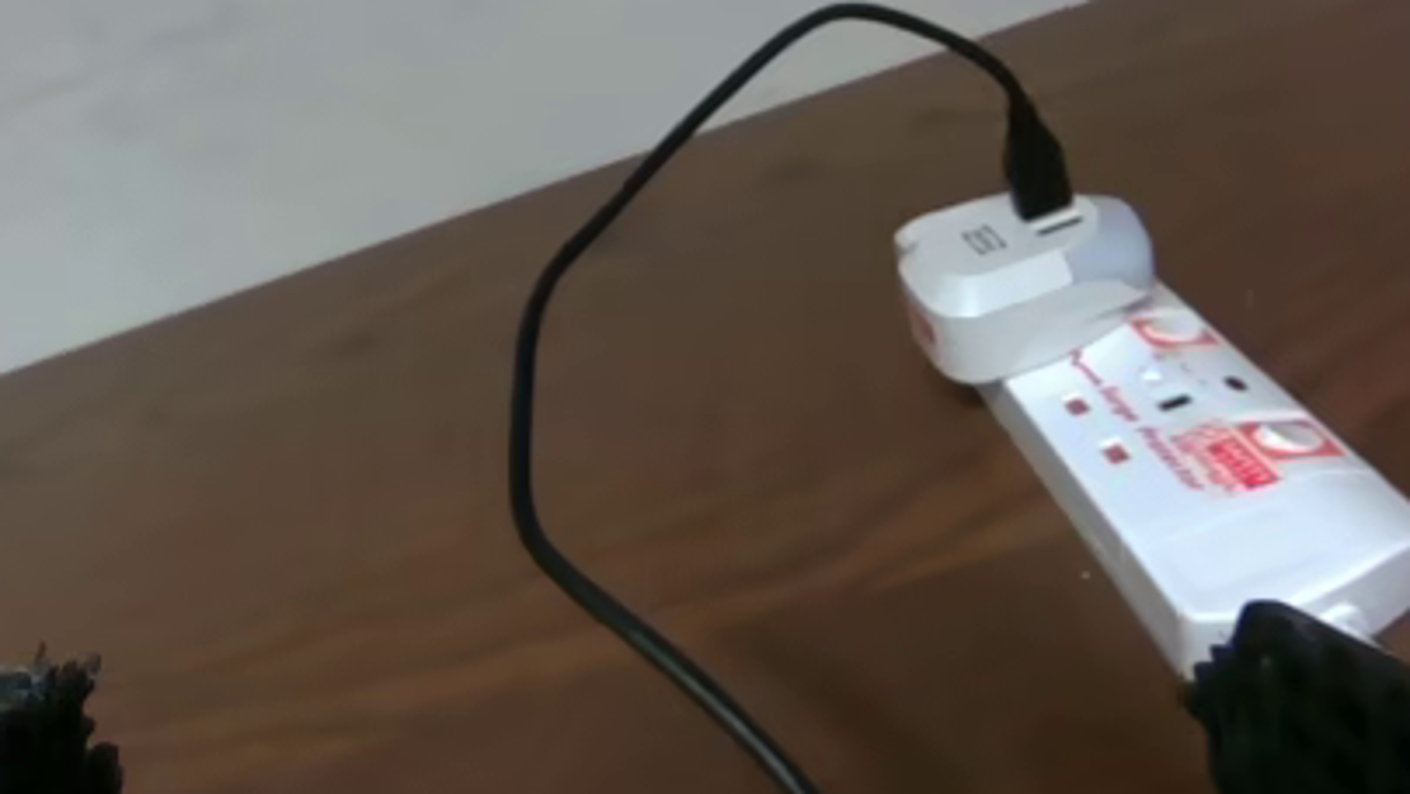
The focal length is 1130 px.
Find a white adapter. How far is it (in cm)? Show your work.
Pixel: (1021, 283)
Opposite edges: (911, 311), (1145, 244)
Span in the image = √((1145 − 911)² + (311 − 244)²) = 243 px
Actual span ≈ 6.9 cm
Distance from the camera = focal length × actual span ÷ span in the image = 1130 × 6.9 ÷ 243 = 32.1 cm
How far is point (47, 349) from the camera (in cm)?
64.7
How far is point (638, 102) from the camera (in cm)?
60.4
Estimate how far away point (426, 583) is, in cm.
38.2
